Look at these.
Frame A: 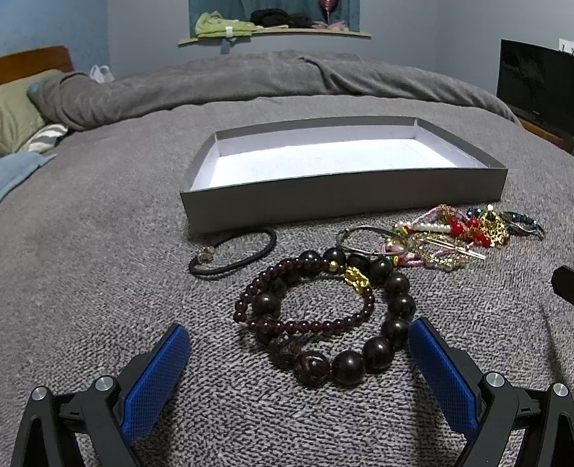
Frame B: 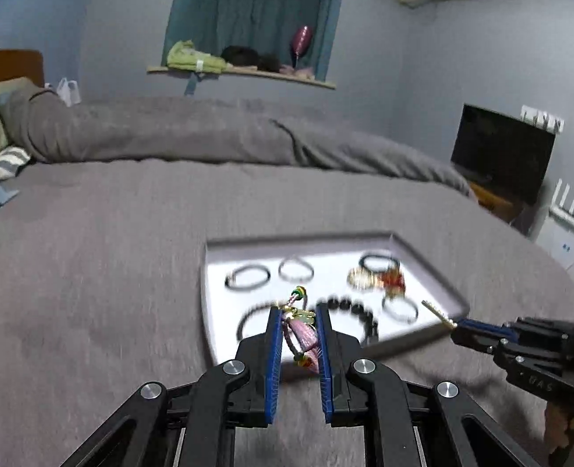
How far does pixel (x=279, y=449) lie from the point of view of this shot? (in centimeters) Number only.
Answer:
15.1
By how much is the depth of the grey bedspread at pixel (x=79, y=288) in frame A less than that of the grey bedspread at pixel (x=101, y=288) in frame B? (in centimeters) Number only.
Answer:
12.2
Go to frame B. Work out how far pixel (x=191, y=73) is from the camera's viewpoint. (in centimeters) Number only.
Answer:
183.4
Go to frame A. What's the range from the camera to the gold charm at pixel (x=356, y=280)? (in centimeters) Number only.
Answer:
14.6
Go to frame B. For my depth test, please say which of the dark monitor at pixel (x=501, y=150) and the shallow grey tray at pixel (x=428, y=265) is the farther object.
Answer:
dark monitor
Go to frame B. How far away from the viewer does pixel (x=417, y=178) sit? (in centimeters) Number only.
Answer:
89.5
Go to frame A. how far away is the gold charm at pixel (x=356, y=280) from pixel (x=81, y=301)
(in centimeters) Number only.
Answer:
17.3
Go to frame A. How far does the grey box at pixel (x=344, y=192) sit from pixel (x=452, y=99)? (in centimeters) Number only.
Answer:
84.8
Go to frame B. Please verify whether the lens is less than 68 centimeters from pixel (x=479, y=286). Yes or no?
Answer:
Yes.
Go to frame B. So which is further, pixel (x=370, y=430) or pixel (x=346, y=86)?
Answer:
pixel (x=346, y=86)
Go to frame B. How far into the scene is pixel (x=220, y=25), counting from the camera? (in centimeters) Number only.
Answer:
209.9
